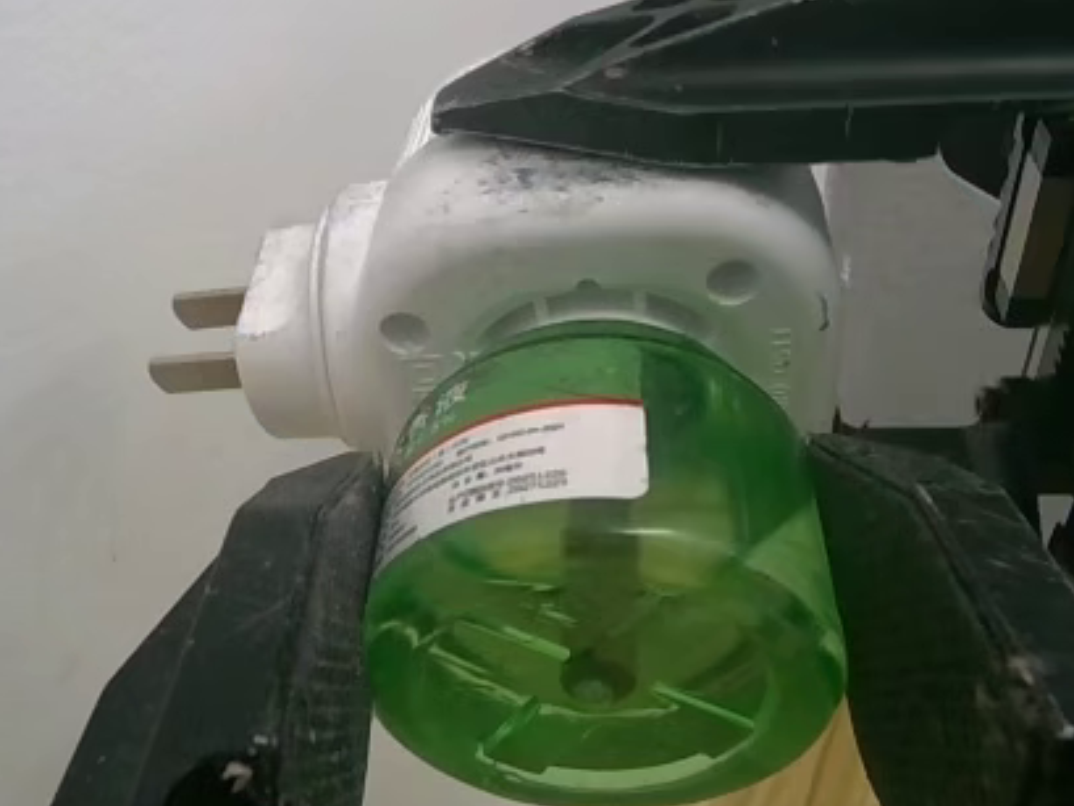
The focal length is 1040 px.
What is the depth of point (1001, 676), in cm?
6.4
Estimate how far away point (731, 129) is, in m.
0.098
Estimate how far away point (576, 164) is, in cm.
10.1
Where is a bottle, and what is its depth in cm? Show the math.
Location: (602, 613)
Endpoints: (376, 565), (825, 565)
Apparent span = 825 - 376 = 449 px
Physical span ~ 3.8 cm
Distance from the camera = focal length * physical span / apparent span = 1040 * 3.8 / 449 = 8.8 cm
